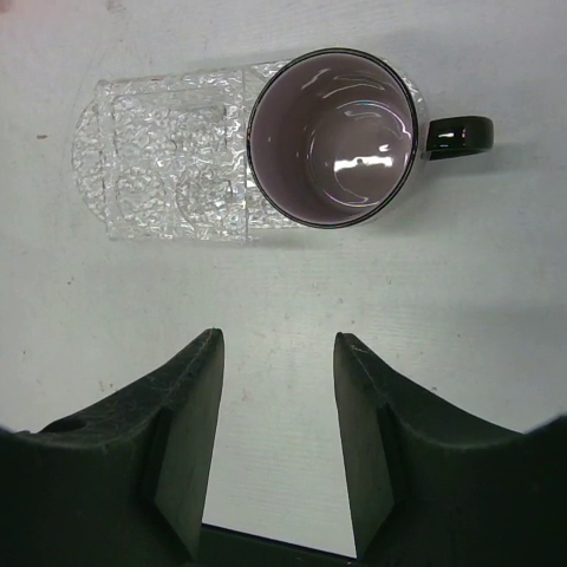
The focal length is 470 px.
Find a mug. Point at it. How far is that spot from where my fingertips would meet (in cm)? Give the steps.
Where the fingertips would meet: pixel (276, 340), depth ≈ 14.9 cm
Mug: pixel (333, 129), depth ≈ 30.7 cm
Forward = object depth - fingertip depth = 30.7 - 14.9 = 15.8 cm
Right of the fingertips ≈ 3.5 cm
Down from the fingertips ≈ -12.0 cm
Distance = √(forward² + right² + down²) = √(15.8² + 3.5² + (-12.0)²) = 20.1 cm
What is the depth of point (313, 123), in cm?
30.4
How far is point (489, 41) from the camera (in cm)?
27.9
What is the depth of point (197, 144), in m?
0.357
